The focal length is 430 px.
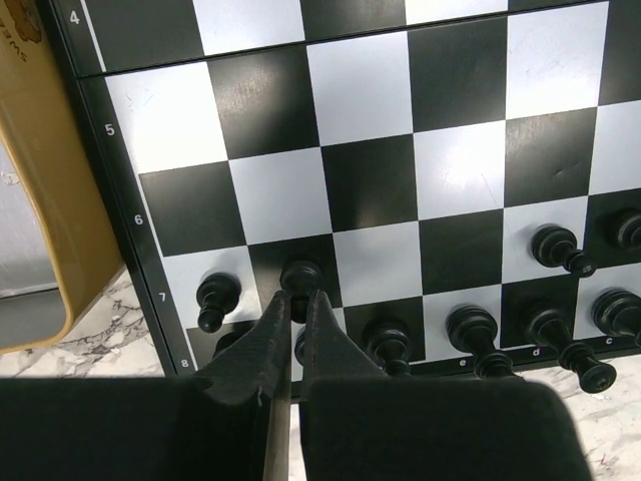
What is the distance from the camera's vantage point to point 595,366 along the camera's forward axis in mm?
140

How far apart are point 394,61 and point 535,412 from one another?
12.6cm

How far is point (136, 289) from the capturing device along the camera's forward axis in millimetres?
166

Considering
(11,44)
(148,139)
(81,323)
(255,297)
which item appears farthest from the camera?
(81,323)

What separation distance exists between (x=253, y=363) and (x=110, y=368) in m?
0.145

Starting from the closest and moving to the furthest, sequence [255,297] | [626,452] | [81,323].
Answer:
[255,297] < [81,323] < [626,452]

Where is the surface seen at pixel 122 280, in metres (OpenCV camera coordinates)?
(-0.083, 0.017, 0.182)

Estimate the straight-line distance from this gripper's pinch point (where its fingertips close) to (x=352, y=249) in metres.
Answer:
0.028

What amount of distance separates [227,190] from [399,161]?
60mm

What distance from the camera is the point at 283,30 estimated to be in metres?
0.133

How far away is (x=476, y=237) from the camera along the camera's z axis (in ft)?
0.531

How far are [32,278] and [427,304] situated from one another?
0.160m

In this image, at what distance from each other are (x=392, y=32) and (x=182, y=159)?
7.9 centimetres

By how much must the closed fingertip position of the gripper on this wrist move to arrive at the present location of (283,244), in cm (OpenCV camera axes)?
(-0.7, -1.9, 1.1)

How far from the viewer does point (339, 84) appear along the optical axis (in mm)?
140

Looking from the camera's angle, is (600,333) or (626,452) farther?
(626,452)

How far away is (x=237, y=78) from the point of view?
13.8 cm

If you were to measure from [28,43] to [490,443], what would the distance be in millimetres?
156

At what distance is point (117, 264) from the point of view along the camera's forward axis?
0.526ft

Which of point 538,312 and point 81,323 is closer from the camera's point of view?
point 538,312

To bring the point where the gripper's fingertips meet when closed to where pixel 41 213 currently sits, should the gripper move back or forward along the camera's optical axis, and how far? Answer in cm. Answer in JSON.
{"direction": "back", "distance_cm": 3.2}

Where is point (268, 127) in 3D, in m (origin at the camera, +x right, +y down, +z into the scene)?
(-0.017, -0.037, 0.144)

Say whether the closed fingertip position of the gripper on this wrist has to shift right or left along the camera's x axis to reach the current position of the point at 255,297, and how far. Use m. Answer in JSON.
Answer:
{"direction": "left", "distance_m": 0.019}

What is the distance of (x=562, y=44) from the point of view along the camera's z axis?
0.138m

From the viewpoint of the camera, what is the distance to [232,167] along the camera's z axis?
14.9 cm

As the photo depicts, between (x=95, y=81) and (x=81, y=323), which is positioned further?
(x=81, y=323)

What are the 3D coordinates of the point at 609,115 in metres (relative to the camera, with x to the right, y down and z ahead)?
(0.099, -0.043, 0.147)
